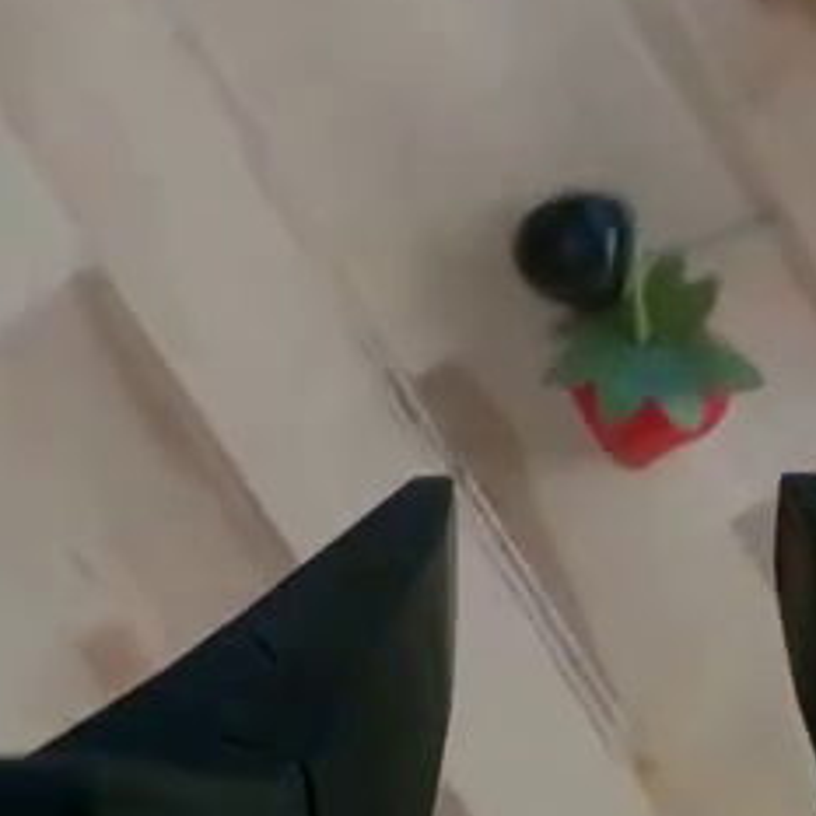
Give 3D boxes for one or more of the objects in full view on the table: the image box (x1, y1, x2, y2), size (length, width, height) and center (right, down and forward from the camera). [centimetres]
red toy strawberry: [546, 256, 763, 469], [3.8, 3.5, 2.3], [5.1, -0.9, 23.2] cm
black round object: [515, 193, 637, 315], [2.3, 2.3, 1.6], [3.5, -3.2, 23.2] cm

